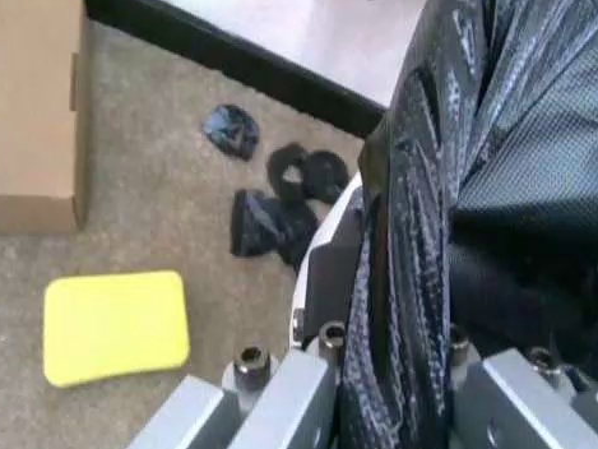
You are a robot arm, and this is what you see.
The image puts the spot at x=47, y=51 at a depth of 402mm.
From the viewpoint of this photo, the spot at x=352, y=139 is 566mm away.
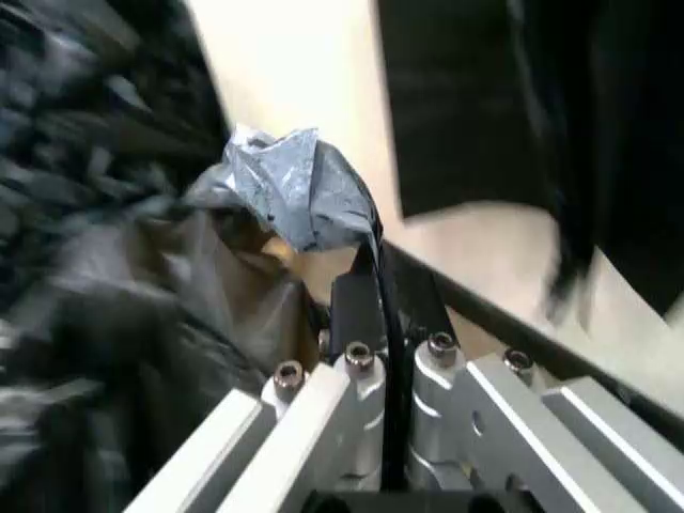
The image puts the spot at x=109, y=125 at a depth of 659mm.
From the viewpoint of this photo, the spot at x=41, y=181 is 640mm away.
